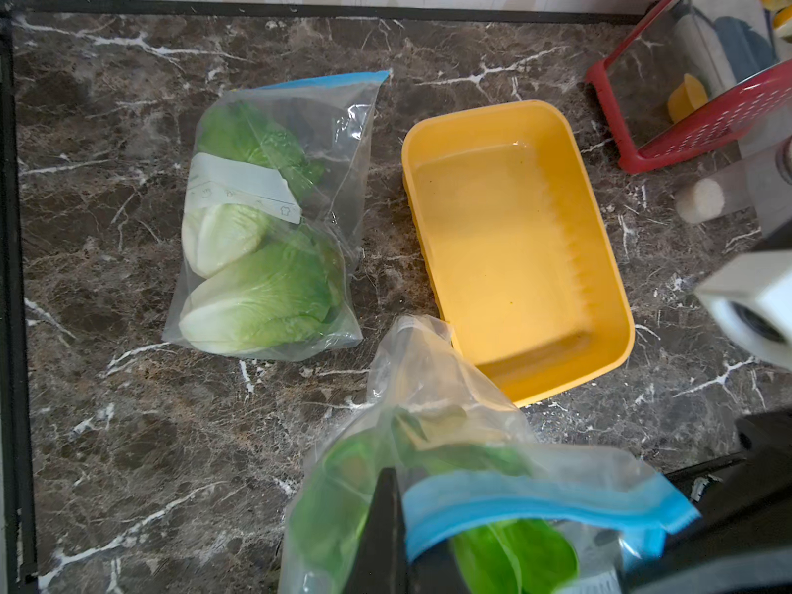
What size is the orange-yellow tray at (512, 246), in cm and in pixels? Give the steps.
Actual size: about 35.5 cm
Edge pixels: (470, 109), (561, 392)
Size in pixels = sqrt((561 - 470)^2 + (392 - 109)^2) = 297 px
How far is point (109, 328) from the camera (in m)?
0.391
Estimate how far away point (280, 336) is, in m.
0.343
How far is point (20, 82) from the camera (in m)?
0.404
